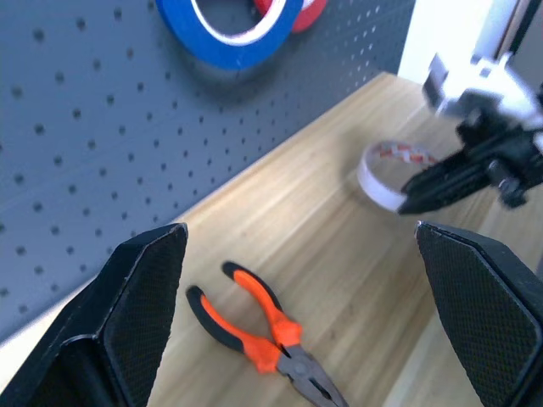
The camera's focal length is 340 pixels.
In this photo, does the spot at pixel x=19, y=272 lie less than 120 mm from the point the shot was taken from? No
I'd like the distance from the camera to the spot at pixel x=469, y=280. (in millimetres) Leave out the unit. 77
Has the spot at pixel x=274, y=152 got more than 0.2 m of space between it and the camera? Yes
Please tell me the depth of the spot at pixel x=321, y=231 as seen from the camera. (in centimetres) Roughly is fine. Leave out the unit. 34
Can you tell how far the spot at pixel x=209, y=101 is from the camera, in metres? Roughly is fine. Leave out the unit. 0.33
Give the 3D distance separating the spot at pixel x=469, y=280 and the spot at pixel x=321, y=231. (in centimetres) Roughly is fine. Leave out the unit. 26
